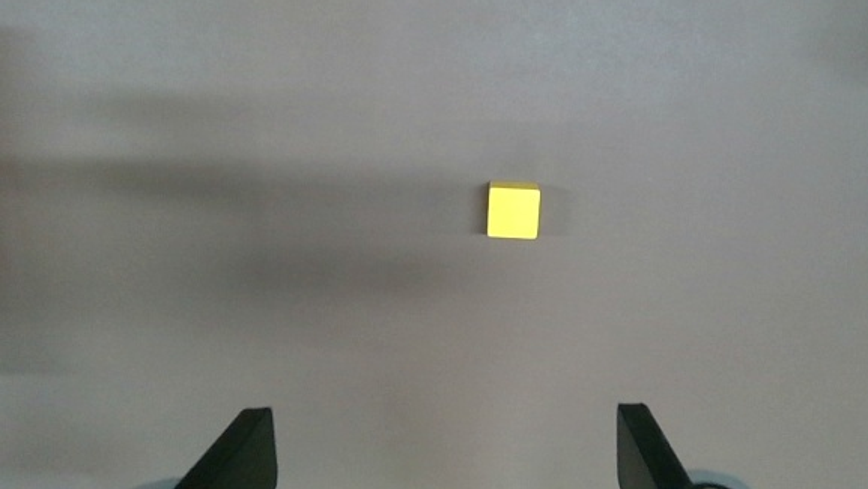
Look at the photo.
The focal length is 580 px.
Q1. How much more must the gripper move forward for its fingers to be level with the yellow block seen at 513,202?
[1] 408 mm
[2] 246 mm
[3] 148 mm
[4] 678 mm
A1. 1

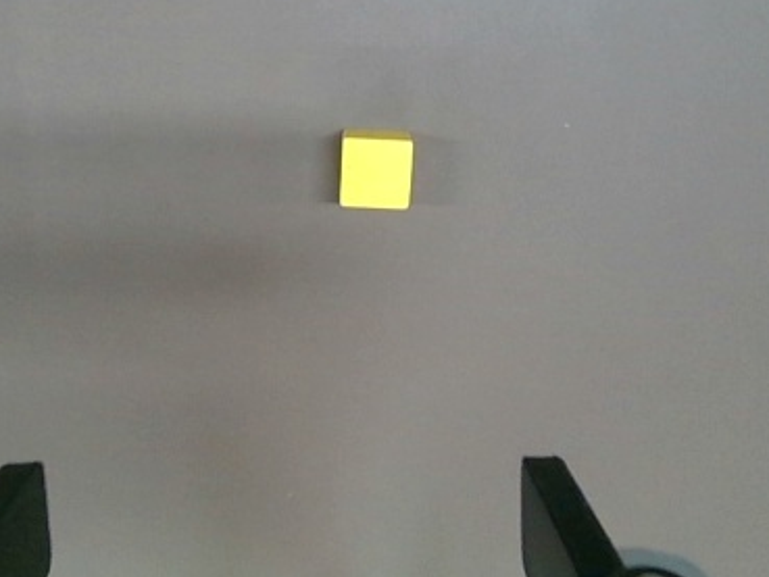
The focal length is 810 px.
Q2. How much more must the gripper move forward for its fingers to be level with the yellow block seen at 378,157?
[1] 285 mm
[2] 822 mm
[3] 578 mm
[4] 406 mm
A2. 4

